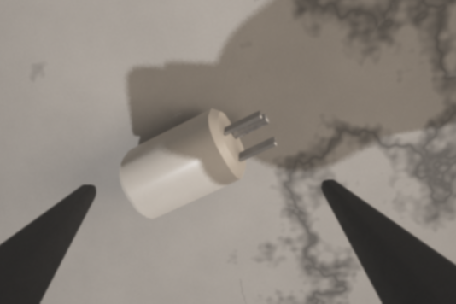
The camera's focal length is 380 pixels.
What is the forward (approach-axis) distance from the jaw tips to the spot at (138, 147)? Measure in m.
0.026 meters

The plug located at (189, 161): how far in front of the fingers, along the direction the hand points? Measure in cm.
0.6 centimeters

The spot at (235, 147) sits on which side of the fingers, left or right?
Right

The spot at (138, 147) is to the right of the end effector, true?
No

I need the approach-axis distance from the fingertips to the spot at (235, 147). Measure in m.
0.018 meters

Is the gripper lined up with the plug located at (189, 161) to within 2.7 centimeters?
Yes

